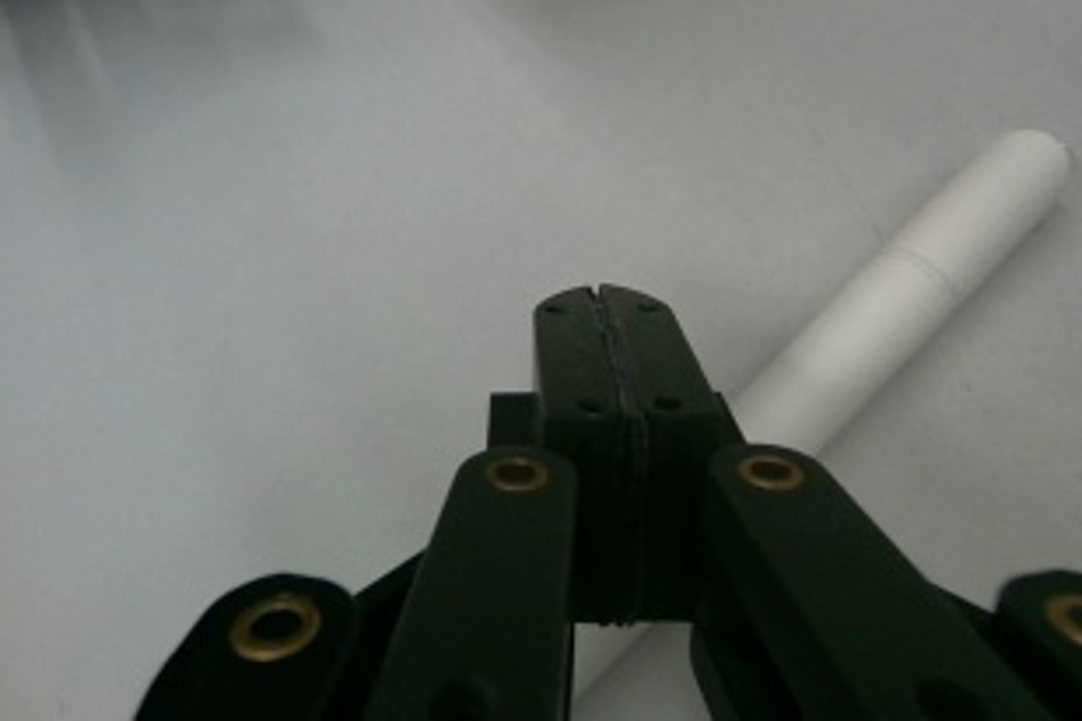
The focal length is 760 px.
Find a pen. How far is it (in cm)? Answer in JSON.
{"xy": [912, 292], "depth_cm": 10.9}
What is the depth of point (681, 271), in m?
0.125
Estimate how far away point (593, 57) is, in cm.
15.2
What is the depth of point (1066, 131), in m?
0.118
